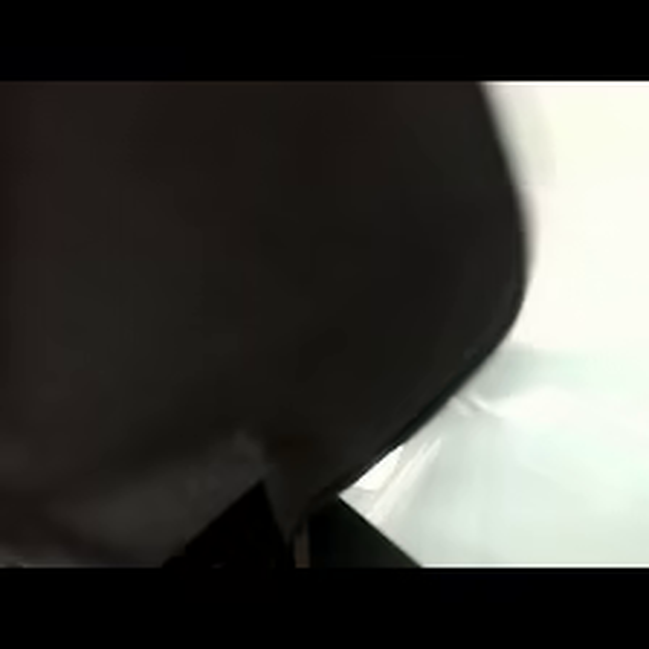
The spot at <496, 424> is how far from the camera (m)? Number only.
0.207
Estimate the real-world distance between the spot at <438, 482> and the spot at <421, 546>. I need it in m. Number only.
0.034
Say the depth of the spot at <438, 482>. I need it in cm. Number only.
23.2
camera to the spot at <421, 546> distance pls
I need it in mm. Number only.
251
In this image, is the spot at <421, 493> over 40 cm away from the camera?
No.
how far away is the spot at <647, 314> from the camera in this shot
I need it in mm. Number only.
165
